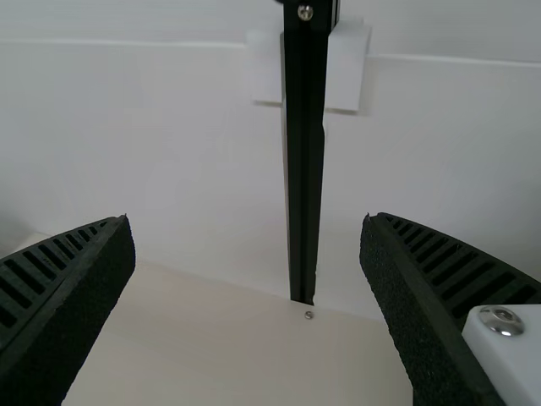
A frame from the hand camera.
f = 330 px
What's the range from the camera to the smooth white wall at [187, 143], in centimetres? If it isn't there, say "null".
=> 39.2 cm
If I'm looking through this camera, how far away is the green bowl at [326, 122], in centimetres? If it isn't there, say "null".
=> null
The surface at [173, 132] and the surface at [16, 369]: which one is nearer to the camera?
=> the surface at [16, 369]
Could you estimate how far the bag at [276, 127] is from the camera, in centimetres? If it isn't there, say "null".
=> null
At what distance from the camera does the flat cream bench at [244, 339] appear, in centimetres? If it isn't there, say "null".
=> 51.1 cm
